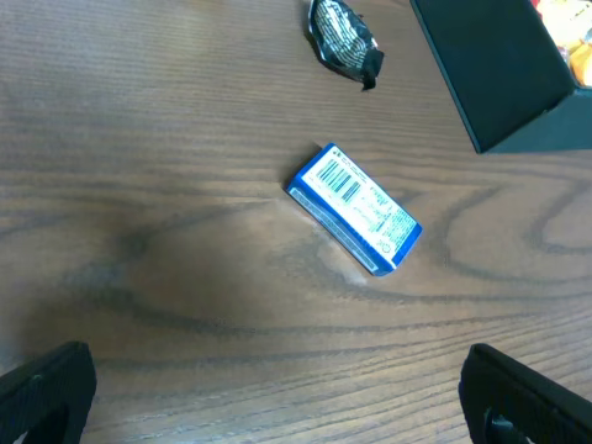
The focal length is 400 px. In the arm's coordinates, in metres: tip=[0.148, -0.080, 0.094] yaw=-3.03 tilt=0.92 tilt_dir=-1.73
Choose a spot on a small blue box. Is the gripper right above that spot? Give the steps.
Small blue box: at (349, 204)
Spot straight below the gripper: (195, 381)
Error right in the picture ≈ 0.074 m
Error up in the picture ≈ 0.094 m
Picture right, in the arm's axes = (cos(yaw), sin(yaw)) = (cos(-3.03), sin(-3.03)) = (-0.994, -0.111)
Picture up, in the arm's axes = (-sin(yaw), cos(yaw)) = (0.111, -0.994)
Move = error right · picture right + error up · picture up = 0.074 · (-0.994, -0.111) + 0.094 · (0.111, -0.994) = (-0.063, -0.102) m
Target = tip + move = (0.148, -0.080) + (-0.063, -0.102) = (0.085, -0.182) m
Length of the move = √((-0.063)² + (-0.102)²) = 0.120 m
Lined up (within 0.02 m)? 0.120 ≥ 0.02, so no
